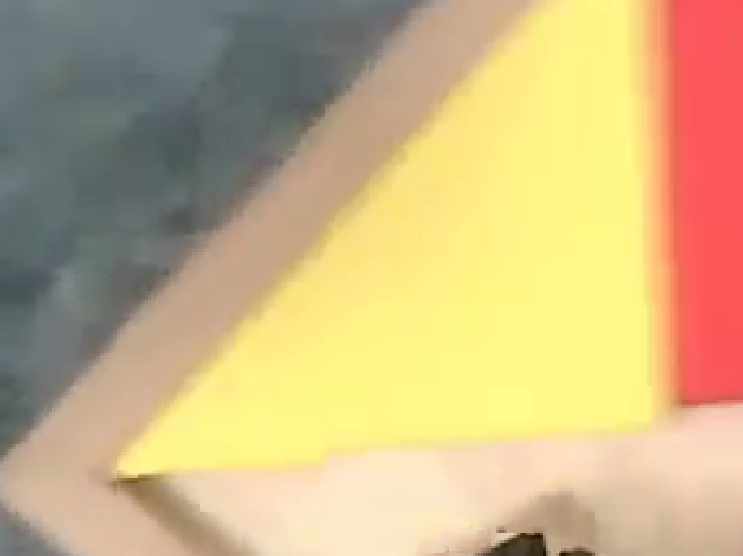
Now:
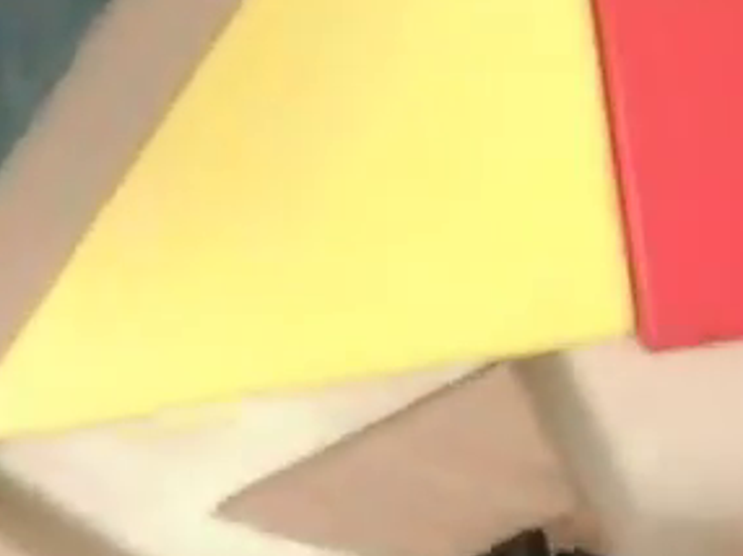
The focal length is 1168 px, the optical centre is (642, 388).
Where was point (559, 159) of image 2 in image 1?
[636, 261]
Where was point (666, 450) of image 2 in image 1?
[694, 501]
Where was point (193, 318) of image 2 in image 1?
[341, 360]
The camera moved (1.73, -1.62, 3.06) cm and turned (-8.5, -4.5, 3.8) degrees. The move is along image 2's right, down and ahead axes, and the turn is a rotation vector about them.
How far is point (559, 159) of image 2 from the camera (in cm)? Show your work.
Same point in image 1: (636, 261)
Lens distortion: small
Corrected for the turn = (636, 261) rotated by (8.5, 4.5, -3.8) degrees = (715, 79)
Parallax in x = 715 − 559 = 156 px
Pixels from centre = 715 − 642 = 73 px
Depth = (focal length × move right − pixels from centre × move ahead) / parallax = (1168 × 1.73 − 73 × 3.06) / 156 = (2020.64 − 223.38) / 156 = 1797.26 / 156 = 11.5 cm
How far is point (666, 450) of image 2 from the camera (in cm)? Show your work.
Same point in image 1: (694, 501)
Lens distortion: small
Corrected for the turn = (694, 501) rotated by (8.5, 4.5, -3.8) degrees = (788, 321)
Parallax in y = 321 − 450 = -129 px
Pixels from centre = 321 − 388 = -67 px
Depth = (focal length × move down − pixels from centre × move ahead) / parallax = (1168 × (-1.62) − (-67) × 3.06) / (-129) = (-1892.16 − (-205.02)) / (-129) = -1687.14 / (-129) = 13.1 cm
